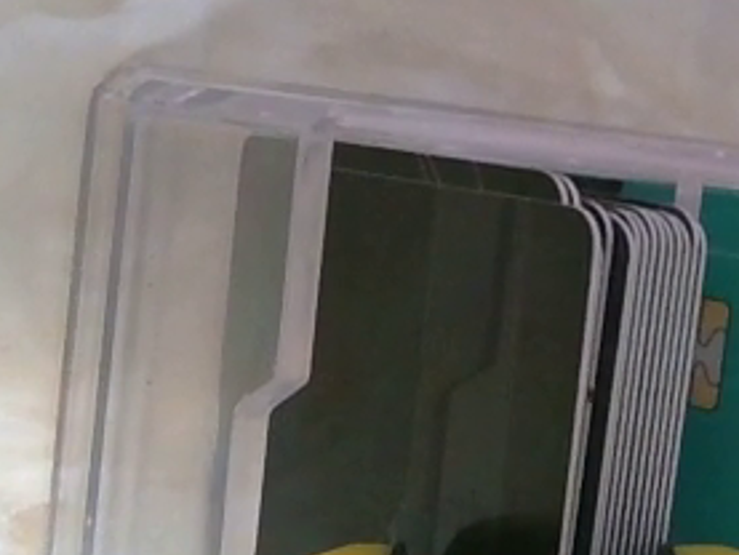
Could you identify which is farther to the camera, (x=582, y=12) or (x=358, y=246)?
(x=582, y=12)

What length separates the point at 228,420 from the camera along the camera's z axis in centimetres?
13.9

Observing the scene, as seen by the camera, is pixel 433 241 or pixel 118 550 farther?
pixel 118 550

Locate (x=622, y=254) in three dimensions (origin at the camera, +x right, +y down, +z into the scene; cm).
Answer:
(2.0, -0.2, 8.0)

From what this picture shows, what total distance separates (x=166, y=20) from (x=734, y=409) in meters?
0.080

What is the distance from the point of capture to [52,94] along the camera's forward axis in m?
0.128

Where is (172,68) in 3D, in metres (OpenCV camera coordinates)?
(-0.023, -0.025, 0.130)

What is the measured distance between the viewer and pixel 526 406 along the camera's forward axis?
0.279 feet

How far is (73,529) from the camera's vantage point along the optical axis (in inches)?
5.38

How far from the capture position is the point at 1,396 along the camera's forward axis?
13.2cm

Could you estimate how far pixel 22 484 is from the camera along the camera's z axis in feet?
0.441

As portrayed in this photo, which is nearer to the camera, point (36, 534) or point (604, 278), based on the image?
point (604, 278)

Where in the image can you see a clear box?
(158, 324)

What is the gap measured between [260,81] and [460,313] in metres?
0.054

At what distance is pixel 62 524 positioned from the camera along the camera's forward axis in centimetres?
13.6

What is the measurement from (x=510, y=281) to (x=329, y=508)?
0.035m

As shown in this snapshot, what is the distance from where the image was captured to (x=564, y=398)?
0.082 metres

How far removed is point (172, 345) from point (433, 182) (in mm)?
54
